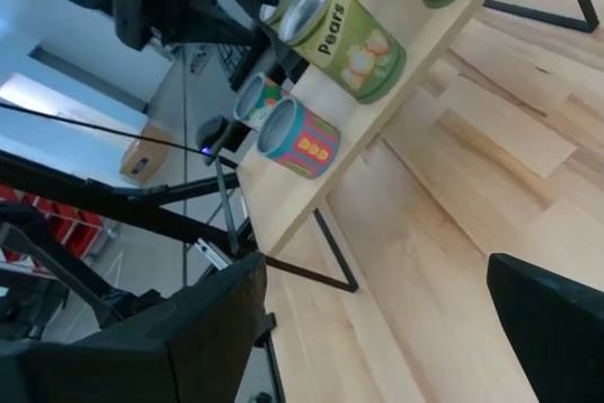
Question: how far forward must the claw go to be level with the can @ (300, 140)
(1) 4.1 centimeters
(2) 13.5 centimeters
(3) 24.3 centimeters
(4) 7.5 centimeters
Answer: (3)

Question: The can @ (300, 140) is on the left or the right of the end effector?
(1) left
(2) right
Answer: (1)

